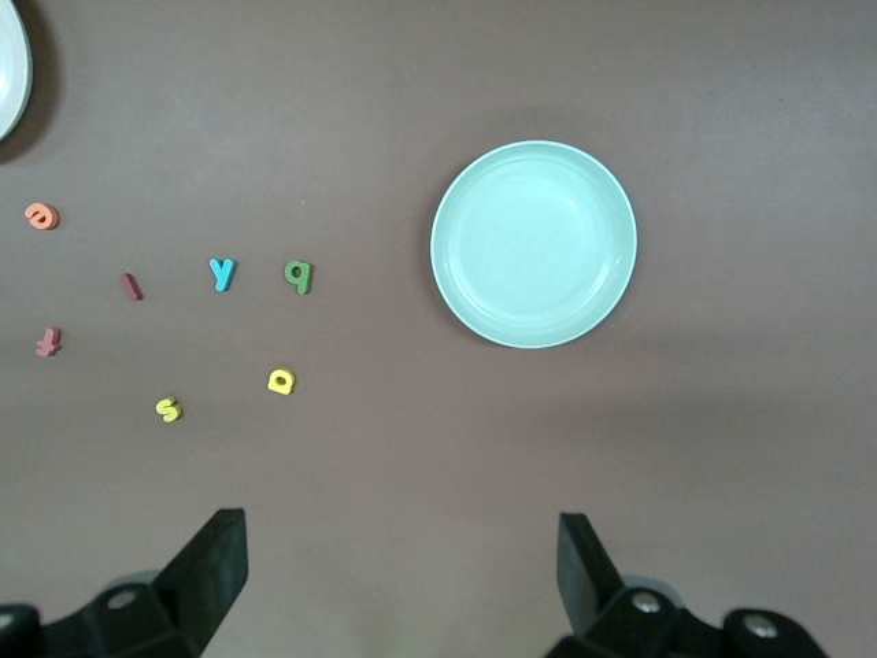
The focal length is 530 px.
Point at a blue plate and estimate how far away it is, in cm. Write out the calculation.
Location: (535, 229)
Edge pixels: (430, 244), (636, 244)
Size in the image = 636 - 430 = 206 px
Physical size ~ 19.8 cm
Distance = focal length * physical size / size in the image = 530 * 19.8 / 206 = 50.9 cm
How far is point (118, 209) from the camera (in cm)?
53.5
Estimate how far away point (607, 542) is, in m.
0.604
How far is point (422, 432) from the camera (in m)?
0.580
